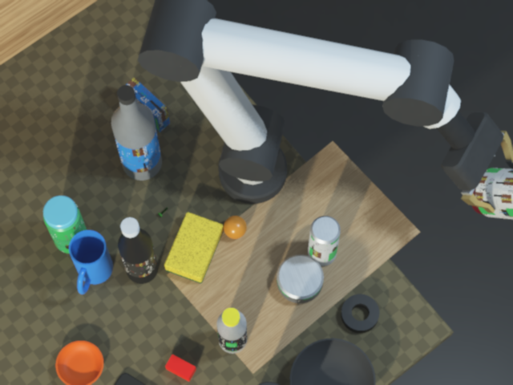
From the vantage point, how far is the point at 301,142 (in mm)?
3410

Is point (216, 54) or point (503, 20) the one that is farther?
point (503, 20)

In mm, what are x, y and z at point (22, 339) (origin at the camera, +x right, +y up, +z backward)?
(-423, -266, -2280)

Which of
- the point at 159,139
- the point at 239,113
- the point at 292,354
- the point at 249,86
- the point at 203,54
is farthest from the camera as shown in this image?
the point at 249,86

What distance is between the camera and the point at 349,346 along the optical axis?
2.233m

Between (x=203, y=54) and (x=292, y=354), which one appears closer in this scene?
(x=203, y=54)

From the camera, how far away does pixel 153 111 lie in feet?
7.759

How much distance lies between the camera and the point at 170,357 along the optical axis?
2.267 meters

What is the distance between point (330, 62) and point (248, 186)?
0.444 meters

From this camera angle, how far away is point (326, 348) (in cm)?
224.5

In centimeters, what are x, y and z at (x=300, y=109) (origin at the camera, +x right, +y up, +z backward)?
(12.2, 22.7, -344.6)

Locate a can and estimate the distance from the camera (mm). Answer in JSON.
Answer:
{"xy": [324, 240], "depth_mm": 2204}

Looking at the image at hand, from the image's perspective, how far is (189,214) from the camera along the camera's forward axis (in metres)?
2.332

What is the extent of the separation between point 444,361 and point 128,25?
4.108 ft

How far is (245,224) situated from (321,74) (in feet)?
1.469

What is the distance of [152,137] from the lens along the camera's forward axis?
2254mm

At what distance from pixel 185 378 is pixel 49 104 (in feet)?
1.999

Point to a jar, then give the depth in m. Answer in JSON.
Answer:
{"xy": [496, 192], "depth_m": 2.170}

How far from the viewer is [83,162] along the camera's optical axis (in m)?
2.406
